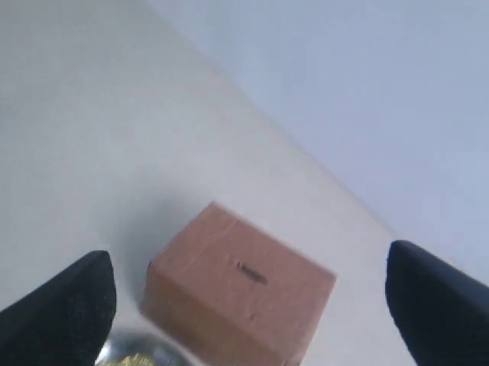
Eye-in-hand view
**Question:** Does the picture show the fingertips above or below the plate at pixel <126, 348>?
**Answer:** In the picture, the fingertips are above the plate at pixel <126, 348>.

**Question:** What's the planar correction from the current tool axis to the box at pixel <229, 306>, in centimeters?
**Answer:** Left by 1 centimeter; down by 22 centimeters.

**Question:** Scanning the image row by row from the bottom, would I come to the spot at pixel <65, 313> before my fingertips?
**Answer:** Yes.

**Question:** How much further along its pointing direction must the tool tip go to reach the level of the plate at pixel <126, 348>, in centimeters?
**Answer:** 26 centimeters.

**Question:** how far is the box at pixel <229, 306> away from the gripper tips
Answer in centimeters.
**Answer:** 32 centimeters.

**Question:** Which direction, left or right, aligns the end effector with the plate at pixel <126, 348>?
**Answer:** Left.

